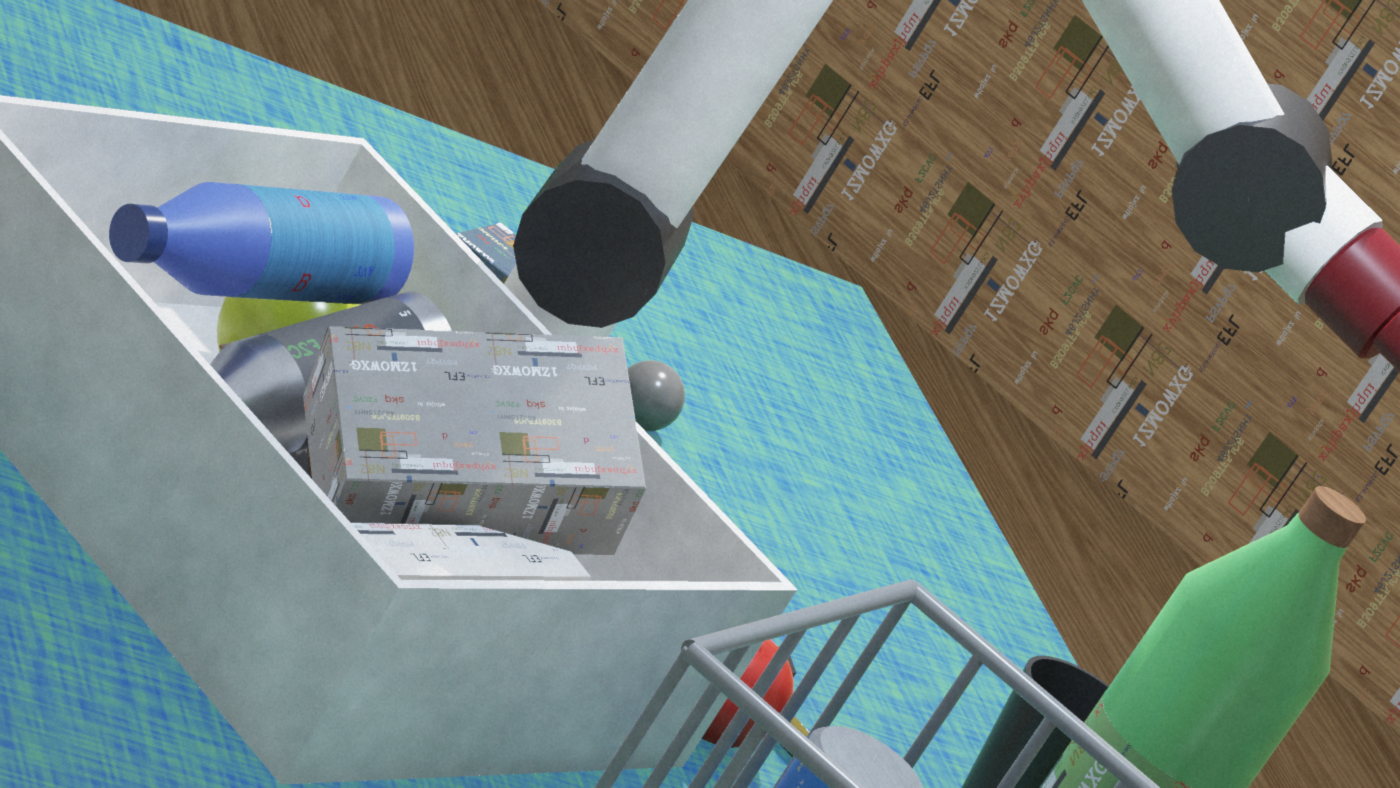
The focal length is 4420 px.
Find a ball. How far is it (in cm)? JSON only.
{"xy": [655, 394], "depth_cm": 263.9}
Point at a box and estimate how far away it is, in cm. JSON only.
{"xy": [477, 432], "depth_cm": 219.9}
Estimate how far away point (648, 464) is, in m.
2.339
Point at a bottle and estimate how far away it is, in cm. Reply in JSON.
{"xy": [1226, 660], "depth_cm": 221.5}
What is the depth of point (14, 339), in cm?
222.1
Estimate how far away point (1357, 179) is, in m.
5.543
